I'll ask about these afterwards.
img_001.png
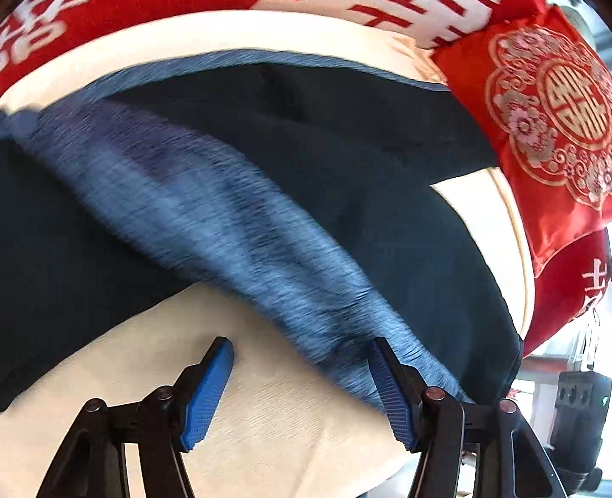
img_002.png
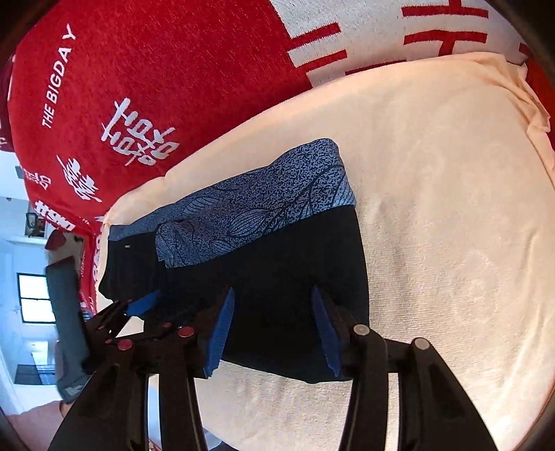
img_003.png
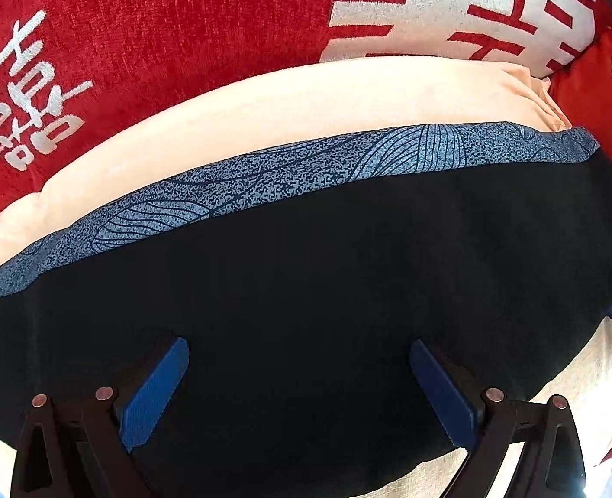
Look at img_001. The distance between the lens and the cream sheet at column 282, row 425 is 10.3 cm.
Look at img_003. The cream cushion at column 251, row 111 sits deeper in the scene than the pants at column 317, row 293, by 3.5 cm.
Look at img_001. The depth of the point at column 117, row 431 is 4.9 cm.
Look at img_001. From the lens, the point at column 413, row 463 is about 12.9 cm away.
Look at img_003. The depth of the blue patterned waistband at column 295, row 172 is 14.0 cm.
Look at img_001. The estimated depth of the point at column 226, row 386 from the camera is 10.0 cm.
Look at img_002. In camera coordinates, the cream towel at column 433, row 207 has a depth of 12.2 cm.
